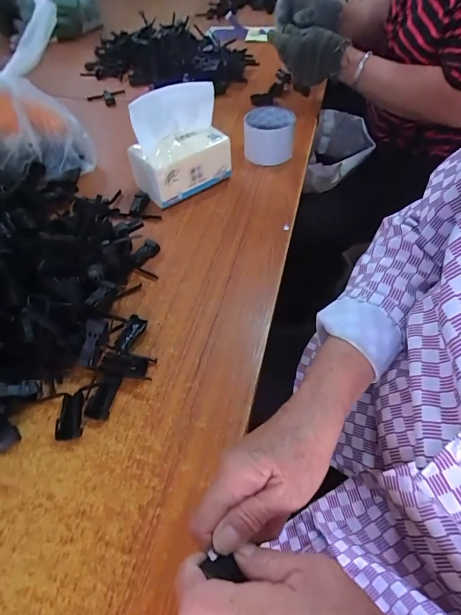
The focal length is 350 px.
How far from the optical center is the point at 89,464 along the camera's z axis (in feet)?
1.04

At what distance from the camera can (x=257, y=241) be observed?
19.59 inches

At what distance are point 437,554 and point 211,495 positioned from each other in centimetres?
15.9

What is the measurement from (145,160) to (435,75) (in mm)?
491

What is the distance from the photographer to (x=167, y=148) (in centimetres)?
49.7

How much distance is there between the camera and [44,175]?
579mm

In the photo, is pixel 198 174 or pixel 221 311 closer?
pixel 221 311

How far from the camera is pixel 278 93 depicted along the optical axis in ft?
2.47

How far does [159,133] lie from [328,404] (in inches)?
17.61

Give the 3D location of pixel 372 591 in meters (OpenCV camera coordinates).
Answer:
(0.124, 0.248, 0.307)

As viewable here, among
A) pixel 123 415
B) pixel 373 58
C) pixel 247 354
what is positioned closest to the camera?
pixel 123 415

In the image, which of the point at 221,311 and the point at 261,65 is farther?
the point at 261,65

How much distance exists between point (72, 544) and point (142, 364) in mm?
160

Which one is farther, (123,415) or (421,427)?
(123,415)

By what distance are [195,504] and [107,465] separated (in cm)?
8.7

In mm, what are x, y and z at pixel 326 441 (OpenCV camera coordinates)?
(64, 90, 235)

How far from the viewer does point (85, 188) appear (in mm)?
629

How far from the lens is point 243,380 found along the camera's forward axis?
0.36m

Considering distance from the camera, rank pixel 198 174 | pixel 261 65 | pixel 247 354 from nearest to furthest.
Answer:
pixel 247 354 < pixel 198 174 < pixel 261 65

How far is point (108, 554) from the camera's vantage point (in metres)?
0.28

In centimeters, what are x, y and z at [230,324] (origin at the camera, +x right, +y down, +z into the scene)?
(0.0, 1.9, 40.6)

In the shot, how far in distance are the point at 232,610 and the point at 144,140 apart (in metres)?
0.53

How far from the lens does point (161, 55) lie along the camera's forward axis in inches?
32.43
